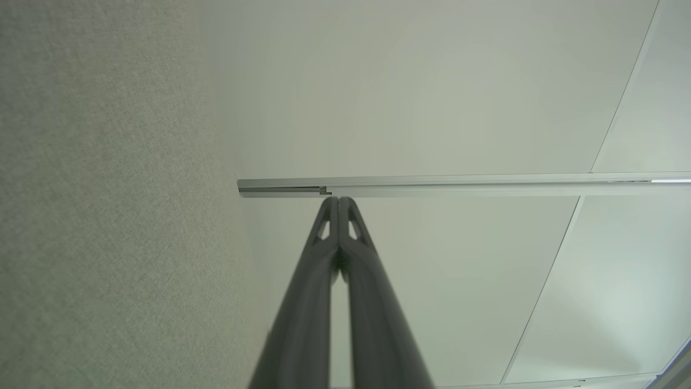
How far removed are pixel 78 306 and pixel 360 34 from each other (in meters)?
0.607

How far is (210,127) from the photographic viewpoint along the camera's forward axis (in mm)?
312

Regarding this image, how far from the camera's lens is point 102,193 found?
0.166 meters

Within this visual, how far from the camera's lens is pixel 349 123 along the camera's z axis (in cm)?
64.6

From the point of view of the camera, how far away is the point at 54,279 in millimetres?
135

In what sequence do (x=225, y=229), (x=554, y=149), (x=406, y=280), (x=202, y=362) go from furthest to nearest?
(x=406, y=280) > (x=554, y=149) > (x=225, y=229) > (x=202, y=362)

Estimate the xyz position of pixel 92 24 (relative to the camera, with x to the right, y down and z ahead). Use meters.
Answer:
(-0.162, -0.104, 0.157)

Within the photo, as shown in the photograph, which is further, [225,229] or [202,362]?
[225,229]

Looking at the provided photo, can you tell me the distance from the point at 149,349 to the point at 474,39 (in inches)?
28.55

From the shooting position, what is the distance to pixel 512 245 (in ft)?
2.537

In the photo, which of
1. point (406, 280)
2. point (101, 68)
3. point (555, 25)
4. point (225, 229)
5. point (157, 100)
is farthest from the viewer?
point (406, 280)

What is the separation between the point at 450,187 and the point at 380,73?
34.0 centimetres

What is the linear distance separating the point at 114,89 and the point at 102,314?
5.97 inches

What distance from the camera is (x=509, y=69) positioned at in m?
0.592

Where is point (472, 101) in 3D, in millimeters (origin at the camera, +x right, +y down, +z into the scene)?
(299, -204, 623)

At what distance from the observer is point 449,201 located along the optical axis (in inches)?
28.25

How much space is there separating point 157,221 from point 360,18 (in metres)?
0.543

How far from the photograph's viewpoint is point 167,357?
8.75 inches

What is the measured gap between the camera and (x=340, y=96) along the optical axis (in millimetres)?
619

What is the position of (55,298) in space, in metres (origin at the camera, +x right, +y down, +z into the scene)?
(-0.160, 0.061, 0.136)

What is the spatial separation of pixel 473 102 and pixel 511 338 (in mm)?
868

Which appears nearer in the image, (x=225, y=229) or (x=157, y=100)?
(x=157, y=100)
